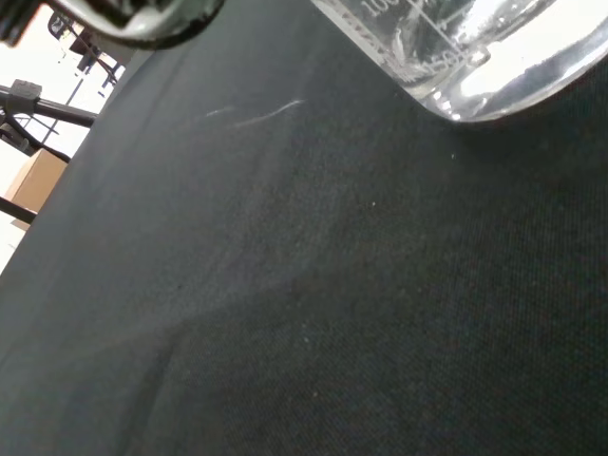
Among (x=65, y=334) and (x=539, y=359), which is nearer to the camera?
(x=539, y=359)

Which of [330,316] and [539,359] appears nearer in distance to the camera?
[539,359]

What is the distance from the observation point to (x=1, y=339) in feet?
1.435

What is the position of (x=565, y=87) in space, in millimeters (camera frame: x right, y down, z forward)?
(52, -28, 130)

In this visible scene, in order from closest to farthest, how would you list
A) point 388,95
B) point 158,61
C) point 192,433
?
point 192,433, point 388,95, point 158,61

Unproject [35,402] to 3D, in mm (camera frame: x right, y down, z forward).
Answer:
(-122, 79, 292)

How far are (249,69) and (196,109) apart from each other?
5.4 cm

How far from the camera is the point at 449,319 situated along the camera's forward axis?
11.8 centimetres

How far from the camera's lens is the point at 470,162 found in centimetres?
14.1

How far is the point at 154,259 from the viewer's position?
0.902 feet

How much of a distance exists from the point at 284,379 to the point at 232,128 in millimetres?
170

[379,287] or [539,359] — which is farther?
[379,287]

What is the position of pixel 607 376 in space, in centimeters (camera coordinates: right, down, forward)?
(4.1, 2.0, 8.9)

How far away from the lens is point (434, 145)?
155mm

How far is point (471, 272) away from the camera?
12.1cm

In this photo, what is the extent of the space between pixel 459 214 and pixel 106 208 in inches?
12.65

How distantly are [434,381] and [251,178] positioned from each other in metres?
0.141

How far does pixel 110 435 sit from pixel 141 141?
0.900 ft

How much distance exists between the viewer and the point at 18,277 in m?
0.532

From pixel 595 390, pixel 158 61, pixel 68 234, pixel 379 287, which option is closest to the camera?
pixel 595 390

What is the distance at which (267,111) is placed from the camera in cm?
26.9

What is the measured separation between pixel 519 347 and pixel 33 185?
1685 millimetres

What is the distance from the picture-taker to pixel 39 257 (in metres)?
0.505
